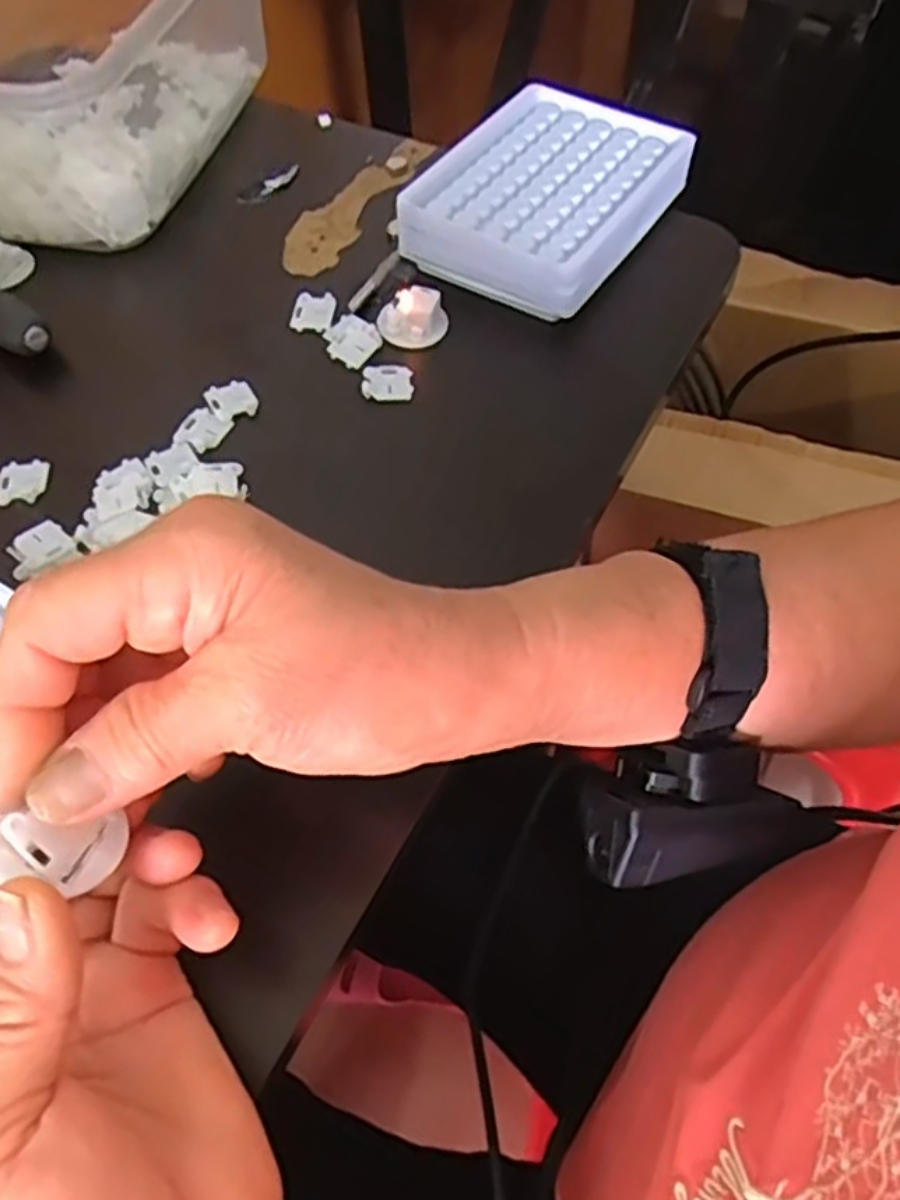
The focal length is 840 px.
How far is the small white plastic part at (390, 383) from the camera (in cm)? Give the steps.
Endpoints: (360, 384), (413, 384)
Actual span ≈ 2.4 cm
Span in pixels = 413 - 360 = 53 px
Depth = focal length · actual span / span in pixels = 840 · 2.4 / 53 = 38.0 cm
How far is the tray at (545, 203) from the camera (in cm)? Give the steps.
Endpoints: (400, 255), (695, 137)
Actual span ≈ 16.0 cm
Span in pixels = √((695 - 400)² + (255 - 137)²) = 318 px
Depth = focal length · actual span / span in pixels = 840 · 16.0 / 318 = 42.3 cm
